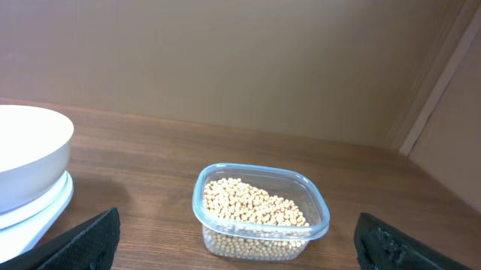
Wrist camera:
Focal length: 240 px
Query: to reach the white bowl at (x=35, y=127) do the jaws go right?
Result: No.
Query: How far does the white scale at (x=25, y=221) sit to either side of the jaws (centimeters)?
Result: Left 22.7 centimetres.
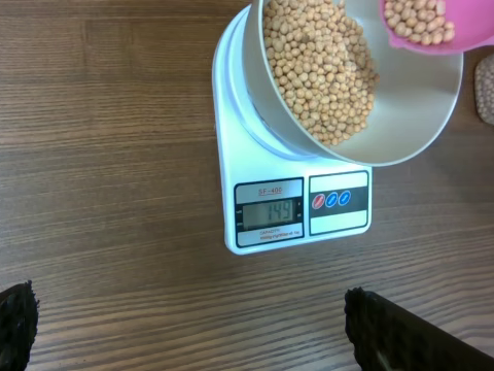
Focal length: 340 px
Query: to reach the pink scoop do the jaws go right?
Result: Yes.
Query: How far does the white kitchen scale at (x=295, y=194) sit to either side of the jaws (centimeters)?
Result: Right 8.5 centimetres.
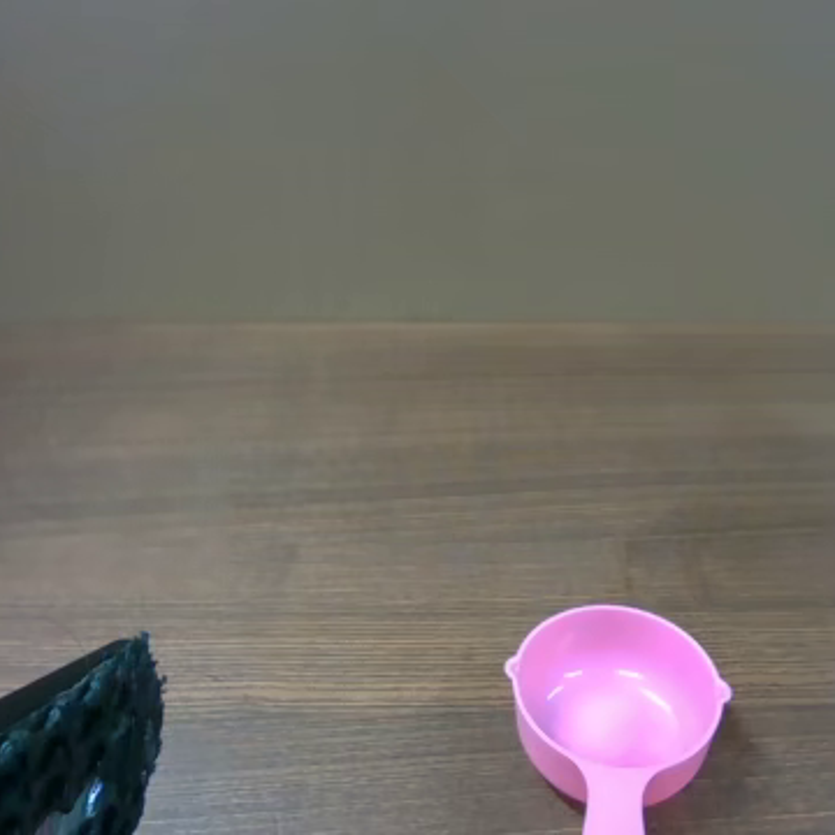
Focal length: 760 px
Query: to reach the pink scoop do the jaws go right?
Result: Yes.
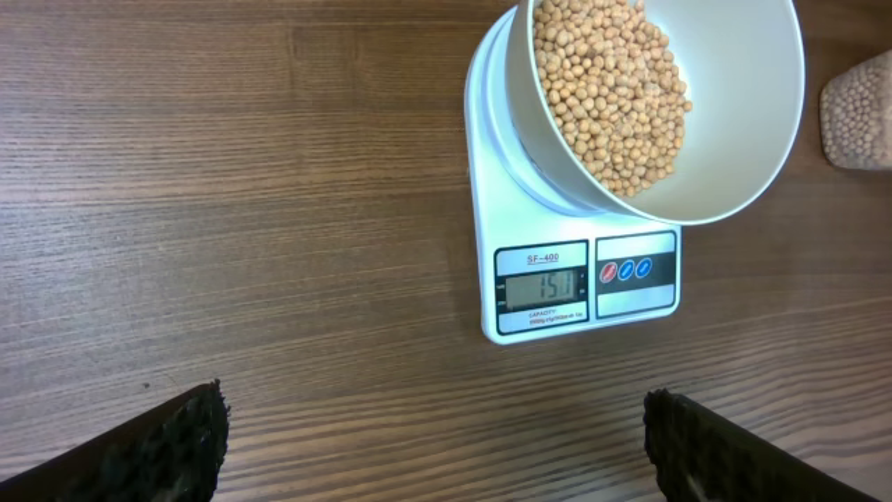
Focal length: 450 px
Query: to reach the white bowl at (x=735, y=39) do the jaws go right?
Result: Yes.
